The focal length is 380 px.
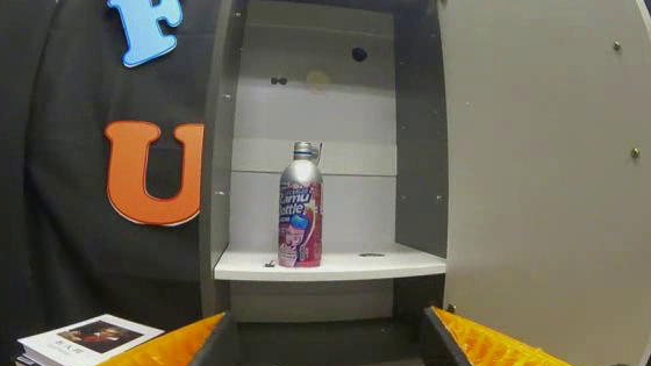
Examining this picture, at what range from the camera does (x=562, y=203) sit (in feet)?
1.069

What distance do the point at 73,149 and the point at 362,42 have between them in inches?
32.49

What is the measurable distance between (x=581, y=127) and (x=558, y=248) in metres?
0.142

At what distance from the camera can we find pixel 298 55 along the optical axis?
2.598ft

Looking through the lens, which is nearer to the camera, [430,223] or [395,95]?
[430,223]

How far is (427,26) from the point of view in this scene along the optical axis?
0.631 meters

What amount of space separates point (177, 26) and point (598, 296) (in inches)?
47.32

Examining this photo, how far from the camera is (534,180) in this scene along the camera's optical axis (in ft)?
1.211

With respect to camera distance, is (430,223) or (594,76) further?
(430,223)

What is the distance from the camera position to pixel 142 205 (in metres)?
0.868

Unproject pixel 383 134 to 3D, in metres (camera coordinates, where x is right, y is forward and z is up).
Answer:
(0.128, 0.809, 0.122)

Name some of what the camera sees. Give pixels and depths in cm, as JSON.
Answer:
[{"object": "cabinet shelf", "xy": [356, 264], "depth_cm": 55.9}, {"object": "bottle", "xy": [300, 205], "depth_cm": 52.0}]

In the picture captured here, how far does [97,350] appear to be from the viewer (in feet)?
1.648

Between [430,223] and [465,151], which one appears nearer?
[465,151]

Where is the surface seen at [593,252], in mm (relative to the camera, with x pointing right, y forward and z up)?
(249, 279, -82)

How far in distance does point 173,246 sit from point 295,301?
1.181 feet

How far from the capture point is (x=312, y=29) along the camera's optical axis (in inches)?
31.77

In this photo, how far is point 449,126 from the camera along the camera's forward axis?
1.840 feet
